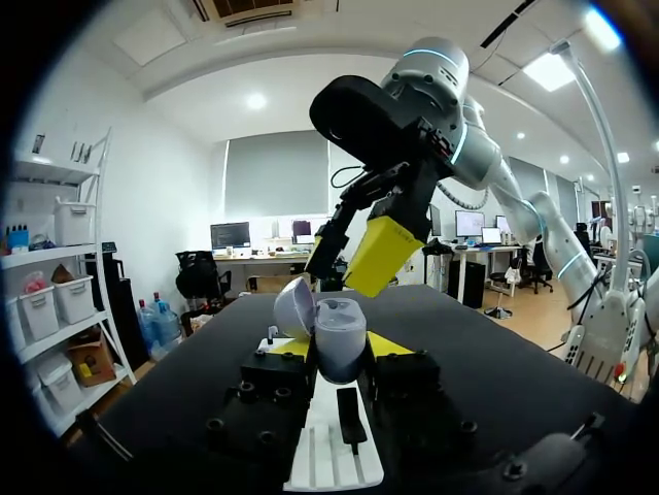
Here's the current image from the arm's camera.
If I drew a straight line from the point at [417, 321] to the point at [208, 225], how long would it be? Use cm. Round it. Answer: 314 cm
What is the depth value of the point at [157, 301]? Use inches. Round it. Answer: 52 in
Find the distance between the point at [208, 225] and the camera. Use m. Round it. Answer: 2.74 m
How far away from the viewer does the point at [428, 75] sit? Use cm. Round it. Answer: 14 cm
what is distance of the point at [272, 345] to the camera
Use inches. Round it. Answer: 14 in
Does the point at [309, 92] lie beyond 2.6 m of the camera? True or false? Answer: false
